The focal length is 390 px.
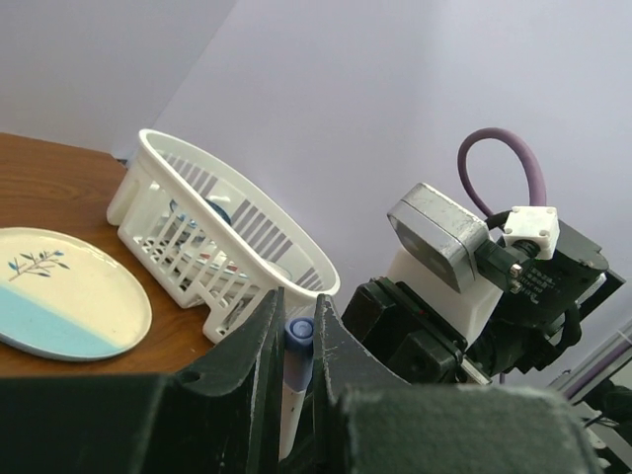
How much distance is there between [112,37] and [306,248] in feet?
1.729

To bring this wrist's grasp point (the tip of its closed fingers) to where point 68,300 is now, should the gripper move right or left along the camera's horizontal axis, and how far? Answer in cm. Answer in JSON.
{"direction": "left", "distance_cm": 28.7}

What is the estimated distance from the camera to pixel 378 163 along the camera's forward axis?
792 millimetres

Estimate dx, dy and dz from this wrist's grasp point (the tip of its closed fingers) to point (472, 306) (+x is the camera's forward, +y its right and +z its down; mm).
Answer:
(32, 79, 7)

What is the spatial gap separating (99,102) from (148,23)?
0.182m

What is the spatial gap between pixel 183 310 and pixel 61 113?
45.3cm

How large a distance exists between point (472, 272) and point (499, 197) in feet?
2.092

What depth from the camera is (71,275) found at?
0.477 meters

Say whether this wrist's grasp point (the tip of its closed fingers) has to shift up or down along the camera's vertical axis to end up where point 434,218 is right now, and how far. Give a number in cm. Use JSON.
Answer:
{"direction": "up", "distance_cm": 3.4}

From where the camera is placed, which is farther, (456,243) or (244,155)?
(244,155)

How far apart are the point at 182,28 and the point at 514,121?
0.686 m

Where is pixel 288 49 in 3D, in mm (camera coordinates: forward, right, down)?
(825, -72, -410)

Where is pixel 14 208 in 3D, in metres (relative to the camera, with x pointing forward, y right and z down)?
(0.513, -0.416, -0.042)

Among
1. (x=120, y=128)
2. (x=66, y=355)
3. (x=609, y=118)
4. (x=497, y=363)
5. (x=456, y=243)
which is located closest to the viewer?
(x=456, y=243)

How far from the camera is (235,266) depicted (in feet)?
1.768

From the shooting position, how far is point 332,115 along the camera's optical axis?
811 mm

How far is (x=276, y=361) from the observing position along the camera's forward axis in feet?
0.342

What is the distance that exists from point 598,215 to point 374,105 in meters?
0.469

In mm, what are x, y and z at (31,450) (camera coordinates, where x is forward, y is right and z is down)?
(29, -22, 16)

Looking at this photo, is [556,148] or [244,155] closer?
[556,148]

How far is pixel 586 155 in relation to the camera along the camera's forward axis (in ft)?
2.272

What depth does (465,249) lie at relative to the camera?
0.516 ft

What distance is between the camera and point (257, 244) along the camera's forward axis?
847mm

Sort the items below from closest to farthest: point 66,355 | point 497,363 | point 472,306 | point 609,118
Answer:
point 472,306
point 497,363
point 66,355
point 609,118

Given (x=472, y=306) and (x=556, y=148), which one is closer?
(x=472, y=306)

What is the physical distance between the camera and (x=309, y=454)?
181 mm

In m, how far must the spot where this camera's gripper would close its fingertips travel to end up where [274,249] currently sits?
0.697
